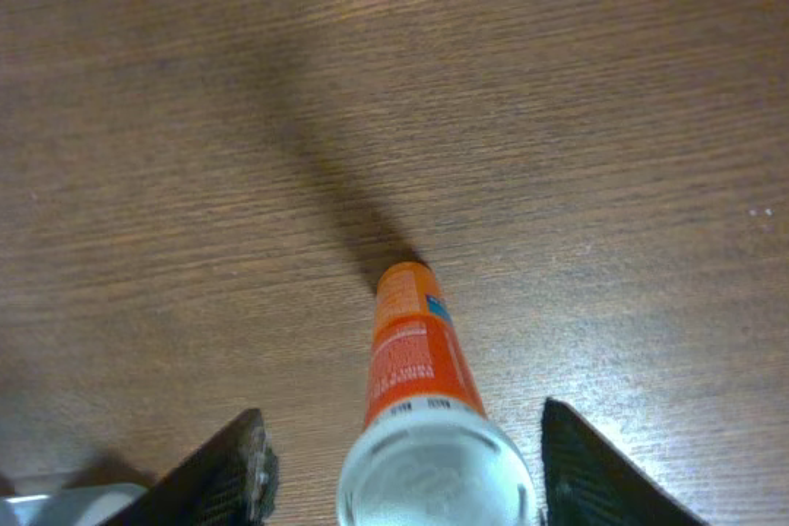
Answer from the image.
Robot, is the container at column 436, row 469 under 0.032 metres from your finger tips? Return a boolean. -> True
